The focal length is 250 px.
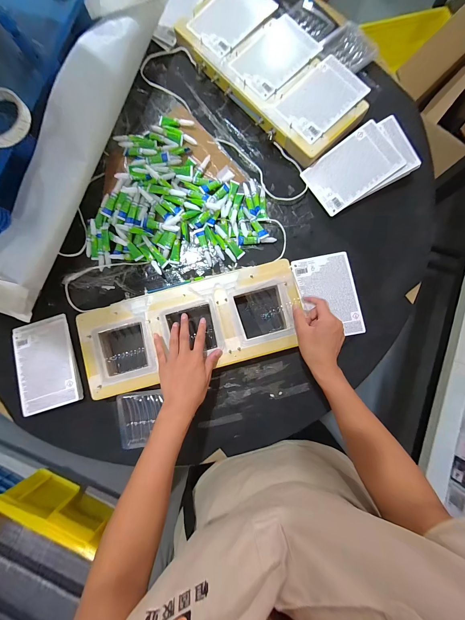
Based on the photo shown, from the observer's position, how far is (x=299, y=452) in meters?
0.437

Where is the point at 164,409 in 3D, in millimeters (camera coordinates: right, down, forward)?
(-109, 158, 393)

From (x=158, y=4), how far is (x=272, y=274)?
59.4 centimetres

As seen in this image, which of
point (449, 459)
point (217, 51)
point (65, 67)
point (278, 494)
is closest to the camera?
point (278, 494)

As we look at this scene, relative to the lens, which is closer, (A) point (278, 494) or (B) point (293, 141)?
(A) point (278, 494)

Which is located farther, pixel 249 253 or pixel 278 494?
pixel 249 253

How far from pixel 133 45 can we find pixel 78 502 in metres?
1.044

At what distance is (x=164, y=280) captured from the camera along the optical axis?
0.524 meters

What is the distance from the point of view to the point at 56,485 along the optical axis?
638 mm

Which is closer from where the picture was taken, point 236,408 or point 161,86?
point 236,408

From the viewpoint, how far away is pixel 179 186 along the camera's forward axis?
523mm

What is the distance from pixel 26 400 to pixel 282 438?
508 millimetres

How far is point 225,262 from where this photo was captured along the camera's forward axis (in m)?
0.521

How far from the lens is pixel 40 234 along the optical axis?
0.464 meters

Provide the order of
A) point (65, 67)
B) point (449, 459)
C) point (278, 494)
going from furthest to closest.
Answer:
point (449, 459) > point (65, 67) > point (278, 494)

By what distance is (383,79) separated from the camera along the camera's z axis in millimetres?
548

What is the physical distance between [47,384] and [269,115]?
70.5 centimetres

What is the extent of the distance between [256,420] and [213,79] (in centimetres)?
72.1

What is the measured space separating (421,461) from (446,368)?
7.51 inches

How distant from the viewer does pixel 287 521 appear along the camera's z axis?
9.85 inches

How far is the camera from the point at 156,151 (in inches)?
20.55

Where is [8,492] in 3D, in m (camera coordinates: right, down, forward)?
(-0.518, 0.421, 0.572)

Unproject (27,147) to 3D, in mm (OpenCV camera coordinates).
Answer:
(-360, -285, 436)
